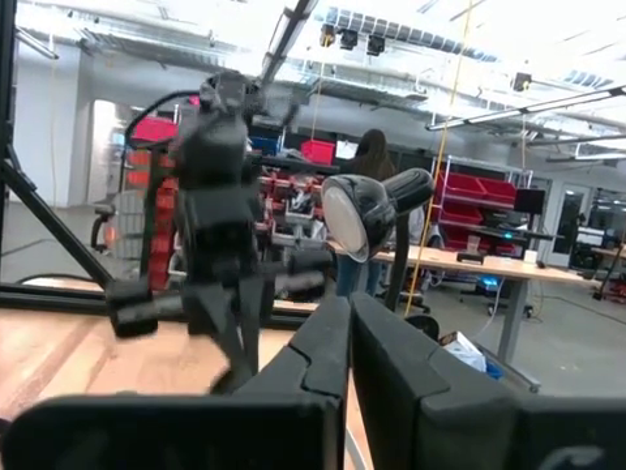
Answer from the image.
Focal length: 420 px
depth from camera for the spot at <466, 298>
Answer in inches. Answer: ~173.5 inches.
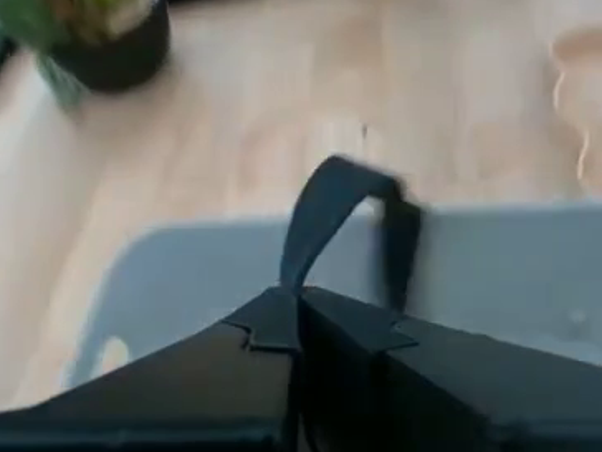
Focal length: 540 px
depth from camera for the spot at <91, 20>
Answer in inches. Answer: ~13.9 inches.
